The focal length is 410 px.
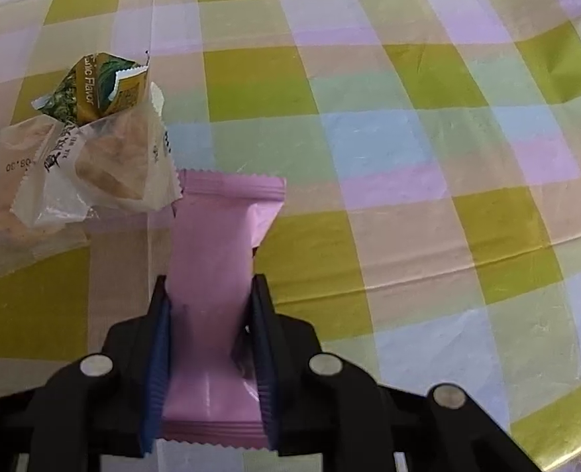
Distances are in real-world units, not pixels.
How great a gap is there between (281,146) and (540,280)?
0.490 feet

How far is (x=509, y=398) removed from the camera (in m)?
0.154

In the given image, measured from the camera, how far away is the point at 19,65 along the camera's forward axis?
0.657ft

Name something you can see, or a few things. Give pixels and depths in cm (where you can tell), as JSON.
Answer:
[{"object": "green flavour packet", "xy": [96, 87], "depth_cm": 16.0}, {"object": "pink snack packet", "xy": [218, 256], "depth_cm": 11.4}, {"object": "white-wrapped pastry", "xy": [116, 164]}, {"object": "clear-bagged biscuit", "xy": [23, 183]}]

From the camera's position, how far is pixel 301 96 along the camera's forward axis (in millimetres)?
208

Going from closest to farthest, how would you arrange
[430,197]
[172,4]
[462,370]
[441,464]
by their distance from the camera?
[441,464] < [462,370] < [430,197] < [172,4]

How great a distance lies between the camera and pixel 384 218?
0.183 meters

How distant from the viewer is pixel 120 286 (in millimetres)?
155

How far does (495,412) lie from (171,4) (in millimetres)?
300

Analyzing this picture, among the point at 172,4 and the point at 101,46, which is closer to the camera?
the point at 101,46

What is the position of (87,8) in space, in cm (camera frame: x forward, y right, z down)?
(22.8, -13.8, -15.9)

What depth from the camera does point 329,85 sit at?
0.704ft

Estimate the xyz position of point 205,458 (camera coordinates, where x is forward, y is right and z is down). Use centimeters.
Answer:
(13.3, -2.7, 8.3)

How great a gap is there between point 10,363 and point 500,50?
1.124 feet

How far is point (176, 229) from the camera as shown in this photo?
0.116 meters

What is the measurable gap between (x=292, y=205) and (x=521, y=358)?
5.13 inches

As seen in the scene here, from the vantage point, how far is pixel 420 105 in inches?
8.51

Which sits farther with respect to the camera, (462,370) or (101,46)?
(101,46)
